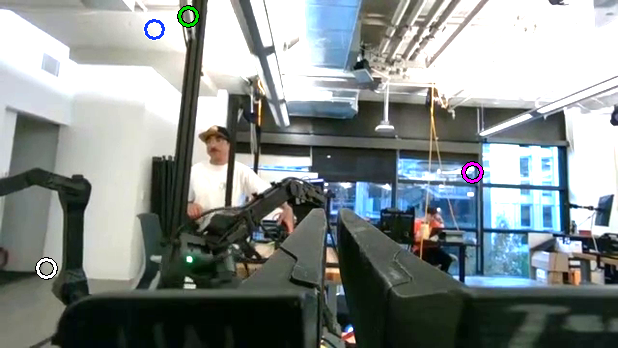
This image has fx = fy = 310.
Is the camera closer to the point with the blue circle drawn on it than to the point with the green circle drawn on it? no
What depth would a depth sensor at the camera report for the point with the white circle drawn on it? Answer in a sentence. That's 3.61 metres.
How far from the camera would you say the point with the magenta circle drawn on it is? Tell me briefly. 4.78 metres from the camera.
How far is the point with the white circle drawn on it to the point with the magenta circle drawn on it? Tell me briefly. Looks like 5.76 metres.
